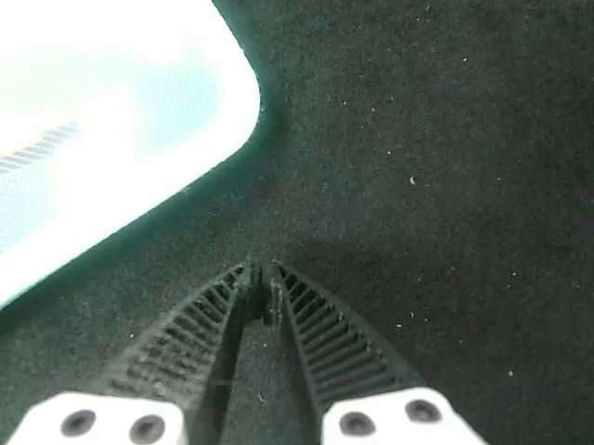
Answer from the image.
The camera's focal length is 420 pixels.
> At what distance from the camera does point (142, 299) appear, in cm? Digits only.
14.3
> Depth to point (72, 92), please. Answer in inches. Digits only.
5.8
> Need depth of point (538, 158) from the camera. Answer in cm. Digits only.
14.4
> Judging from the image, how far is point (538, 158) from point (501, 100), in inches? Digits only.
0.9
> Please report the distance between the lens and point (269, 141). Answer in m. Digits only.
0.148
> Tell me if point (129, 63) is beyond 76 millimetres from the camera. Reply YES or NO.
YES
